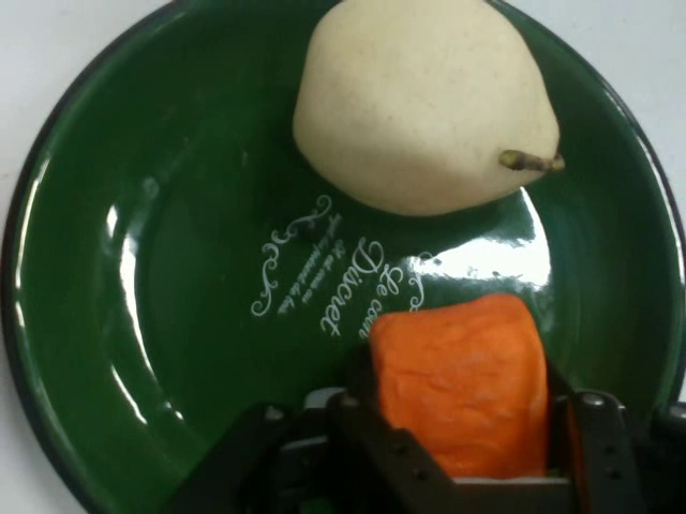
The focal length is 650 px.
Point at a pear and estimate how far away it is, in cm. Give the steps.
Position in the image: (418, 102)
Edges: (295, 108), (552, 108)
Apparent size = 552 - 295 = 257 px
True size: about 8.4 cm
Depth = focal length * true size / apparent size = 650 * 8.4 / 257 = 21.2 cm
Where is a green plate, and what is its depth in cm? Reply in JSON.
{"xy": [162, 321], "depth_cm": 22.6}
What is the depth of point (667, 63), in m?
0.279
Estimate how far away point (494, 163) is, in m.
0.201
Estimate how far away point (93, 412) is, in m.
0.199
